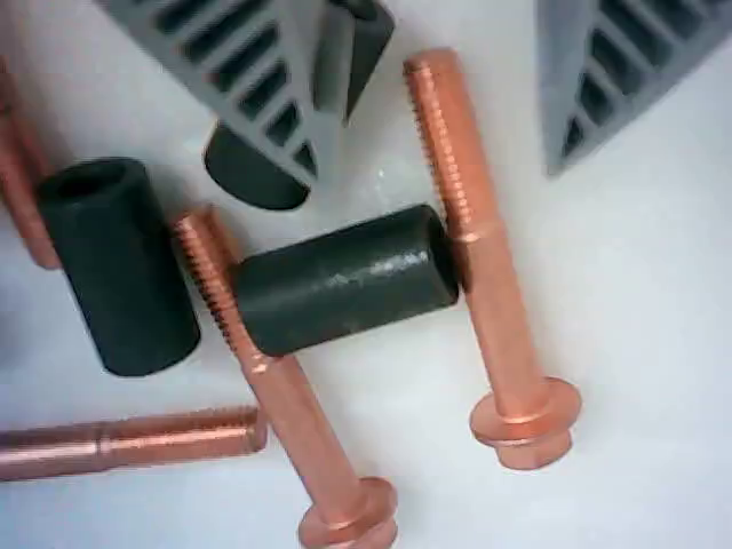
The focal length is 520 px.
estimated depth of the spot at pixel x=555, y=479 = 15.5 cm
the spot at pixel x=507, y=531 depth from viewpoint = 15.2 cm
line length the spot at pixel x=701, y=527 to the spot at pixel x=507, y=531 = 6.2 cm
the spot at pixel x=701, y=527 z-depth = 15.8 cm
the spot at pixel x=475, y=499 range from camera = 15.3 cm
